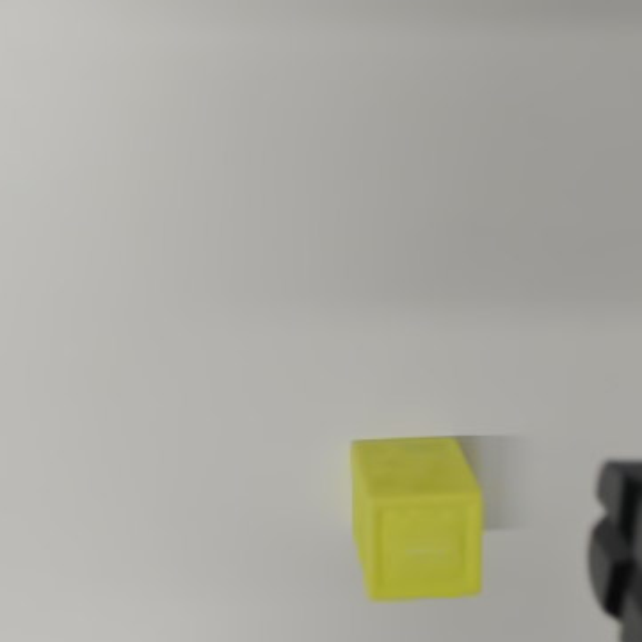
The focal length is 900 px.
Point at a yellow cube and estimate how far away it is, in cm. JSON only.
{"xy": [418, 504], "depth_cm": 41.9}
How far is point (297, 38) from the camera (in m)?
0.411
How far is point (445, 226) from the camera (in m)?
0.438
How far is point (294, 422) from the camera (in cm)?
46.4
